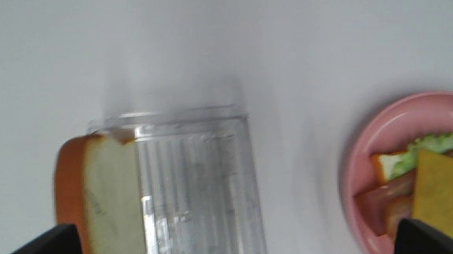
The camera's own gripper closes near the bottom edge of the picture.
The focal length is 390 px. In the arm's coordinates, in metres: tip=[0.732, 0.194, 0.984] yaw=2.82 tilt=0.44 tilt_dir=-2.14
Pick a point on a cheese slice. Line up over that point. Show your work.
Cheese slice: pixel (451, 191)
Spot straight below the gripper: (202, 195)
Gap right in the picture ≈ 0.231 m
Gap up in the picture ≈ 0.009 m
Picture right, in the arm's axes = (cos(yaw), sin(yaw)) = (cos(2.82), sin(2.82)) = (-0.949, 0.316)
Picture up, in the arm's axes = (-sin(yaw), cos(yaw)) = (-0.316, -0.949)
Move = gap right * picture right + gap up * picture up = 0.231 * (-0.949, 0.316) + 0.009 * (-0.316, -0.949) = (-0.222, 0.064) m
Goal = tip + move = (0.732, 0.194) + (-0.222, 0.064) = (0.510, 0.258) m
Distance to move = sqrt((-0.222)^2 + 0.064^2) = 0.231 m
Lined up to begin with (within 0.02 m)? 0.231 >= 0.02, so no
